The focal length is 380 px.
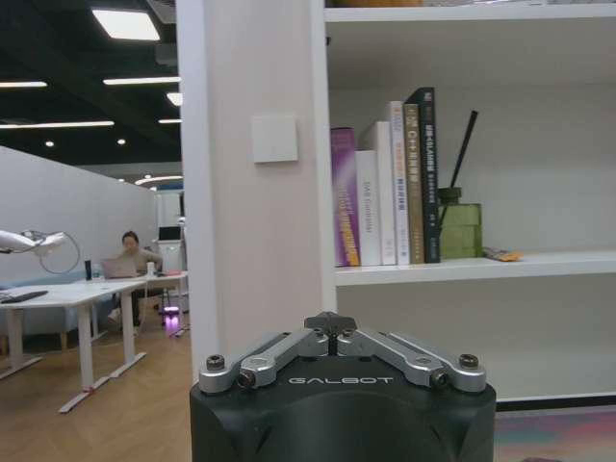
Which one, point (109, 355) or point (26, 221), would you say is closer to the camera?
point (109, 355)

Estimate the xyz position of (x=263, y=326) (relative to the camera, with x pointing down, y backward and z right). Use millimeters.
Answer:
(181, -747, -88)

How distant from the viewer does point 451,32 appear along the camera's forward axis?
52.4 centimetres

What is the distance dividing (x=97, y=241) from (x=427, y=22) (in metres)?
5.766

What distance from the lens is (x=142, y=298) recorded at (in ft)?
14.464

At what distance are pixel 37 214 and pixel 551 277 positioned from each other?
5014 mm

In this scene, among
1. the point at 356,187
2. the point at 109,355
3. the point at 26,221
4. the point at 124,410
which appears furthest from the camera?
the point at 26,221

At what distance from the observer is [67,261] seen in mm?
4533

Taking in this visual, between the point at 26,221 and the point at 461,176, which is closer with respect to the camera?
the point at 461,176

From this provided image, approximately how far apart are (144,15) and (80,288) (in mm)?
3003

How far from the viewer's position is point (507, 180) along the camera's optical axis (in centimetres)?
73.9

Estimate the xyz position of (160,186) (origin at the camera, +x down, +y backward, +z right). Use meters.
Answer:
(-0.807, -6.215, -2.431)

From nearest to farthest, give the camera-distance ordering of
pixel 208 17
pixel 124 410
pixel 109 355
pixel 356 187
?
pixel 356 187
pixel 208 17
pixel 124 410
pixel 109 355

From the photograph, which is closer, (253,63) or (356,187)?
(356,187)

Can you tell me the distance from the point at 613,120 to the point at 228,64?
0.771 metres

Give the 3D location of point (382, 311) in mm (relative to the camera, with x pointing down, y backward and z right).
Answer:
(149, -738, 146)

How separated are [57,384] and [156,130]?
4599 millimetres

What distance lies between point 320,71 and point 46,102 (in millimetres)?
7446

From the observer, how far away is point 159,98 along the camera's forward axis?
633.8 cm

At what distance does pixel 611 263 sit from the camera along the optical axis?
0.506m

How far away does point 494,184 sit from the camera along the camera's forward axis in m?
0.739

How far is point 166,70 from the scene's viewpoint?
5.463m

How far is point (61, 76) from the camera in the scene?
5257mm
